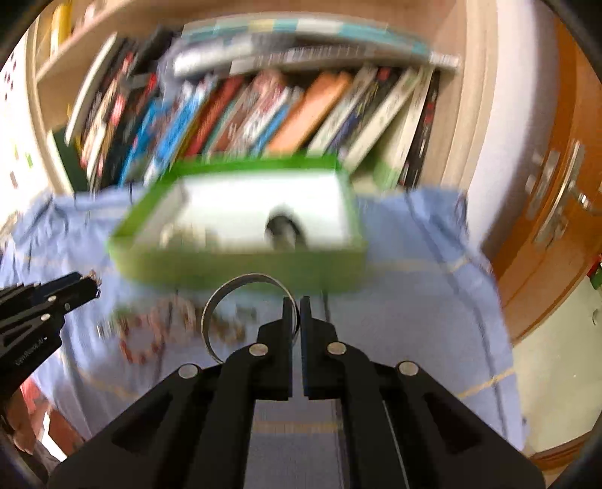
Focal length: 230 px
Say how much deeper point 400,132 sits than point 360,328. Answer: 95 mm.
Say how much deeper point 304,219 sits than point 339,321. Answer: 117 mm.
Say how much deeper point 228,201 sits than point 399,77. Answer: 136 mm.
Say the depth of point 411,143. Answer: 308 mm.
